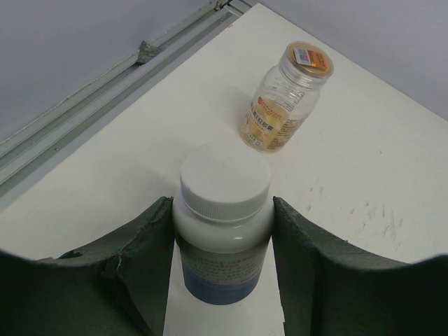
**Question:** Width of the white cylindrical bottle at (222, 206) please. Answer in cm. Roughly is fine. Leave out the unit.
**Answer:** 4

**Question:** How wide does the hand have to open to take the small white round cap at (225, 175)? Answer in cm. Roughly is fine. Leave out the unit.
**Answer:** 4

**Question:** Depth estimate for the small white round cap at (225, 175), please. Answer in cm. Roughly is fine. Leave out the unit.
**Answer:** 11

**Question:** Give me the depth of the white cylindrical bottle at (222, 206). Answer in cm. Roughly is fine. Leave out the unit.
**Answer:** 10

